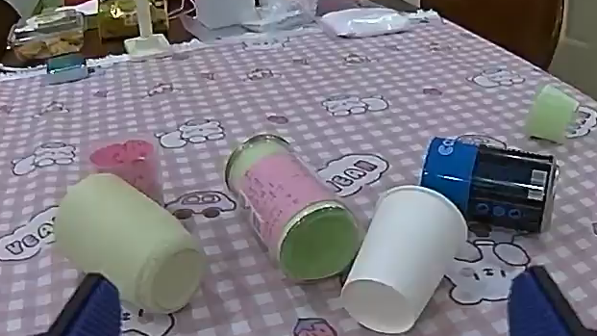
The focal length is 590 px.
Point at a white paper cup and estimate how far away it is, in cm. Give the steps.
Position in the image: (415, 235)
Edges: (361, 323), (438, 193)
Span in the image = sqrt((438 - 361)^2 + (323 - 193)^2) = 151 px
True span ≈ 10.5 cm
Distance = focal length * true span / span in the image = 590 * 10.5 / 151 = 41.0 cm
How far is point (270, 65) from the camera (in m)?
0.884
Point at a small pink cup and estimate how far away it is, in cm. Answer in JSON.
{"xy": [133, 161], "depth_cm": 47.8}
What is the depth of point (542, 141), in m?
0.623
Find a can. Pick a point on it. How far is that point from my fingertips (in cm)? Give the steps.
Where the fingertips would meet: at (310, 276), depth ≈ 13.1 cm
Can: at (496, 188), depth ≈ 45.7 cm
Ahead = object depth - fingertip depth = 45.7 - 13.1 = 32.6 cm
Right of the fingertips ≈ 14.8 cm
Down from the fingertips ≈ 1.8 cm
Total distance = sqrt(ahead^2 + right^2 + down^2) = sqrt(32.6^2 + 14.8^2 + 1.8^2) = 35.8 cm
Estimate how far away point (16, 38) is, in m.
0.945
